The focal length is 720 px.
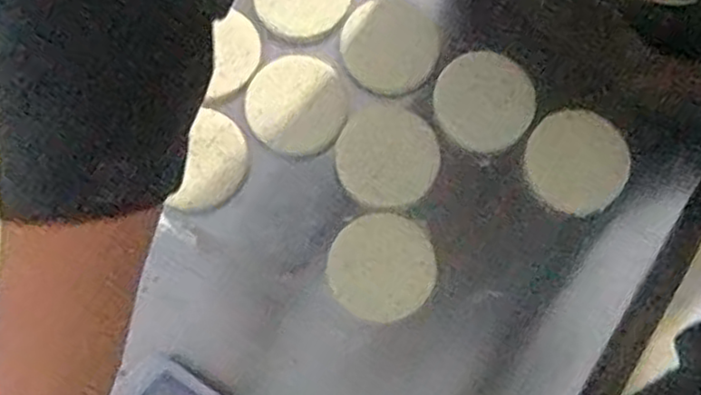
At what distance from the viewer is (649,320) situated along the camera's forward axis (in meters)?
0.66

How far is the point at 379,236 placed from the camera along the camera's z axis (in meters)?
0.68

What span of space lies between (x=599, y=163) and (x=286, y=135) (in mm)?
303

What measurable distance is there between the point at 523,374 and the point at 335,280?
43.2cm

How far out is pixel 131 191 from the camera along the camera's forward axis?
1.281 feet

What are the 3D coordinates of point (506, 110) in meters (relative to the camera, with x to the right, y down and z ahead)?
(0.155, -0.087, 0.711)

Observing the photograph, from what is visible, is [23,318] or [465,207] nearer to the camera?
[23,318]

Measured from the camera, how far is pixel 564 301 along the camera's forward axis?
3.302 ft

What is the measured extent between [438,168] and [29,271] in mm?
418

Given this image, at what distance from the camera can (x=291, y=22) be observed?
74.3 cm

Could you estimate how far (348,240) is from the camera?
2.228 feet

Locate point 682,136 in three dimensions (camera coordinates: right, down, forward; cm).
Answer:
(33.9, -6.2, 72.3)

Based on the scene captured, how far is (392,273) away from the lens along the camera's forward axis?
2.202 ft

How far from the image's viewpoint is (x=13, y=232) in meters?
0.36

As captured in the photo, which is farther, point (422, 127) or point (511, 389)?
point (511, 389)

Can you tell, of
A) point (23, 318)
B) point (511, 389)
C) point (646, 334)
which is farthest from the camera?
point (511, 389)

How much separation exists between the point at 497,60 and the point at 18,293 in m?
0.51

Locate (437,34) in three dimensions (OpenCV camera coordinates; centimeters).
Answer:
(8.8, -16.4, 72.2)

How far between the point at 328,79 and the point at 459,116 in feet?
0.44

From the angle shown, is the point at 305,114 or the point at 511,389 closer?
the point at 305,114

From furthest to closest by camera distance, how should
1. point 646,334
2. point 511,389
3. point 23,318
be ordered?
point 511,389, point 646,334, point 23,318

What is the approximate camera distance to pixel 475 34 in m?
0.72

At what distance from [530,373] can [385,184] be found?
43.4cm
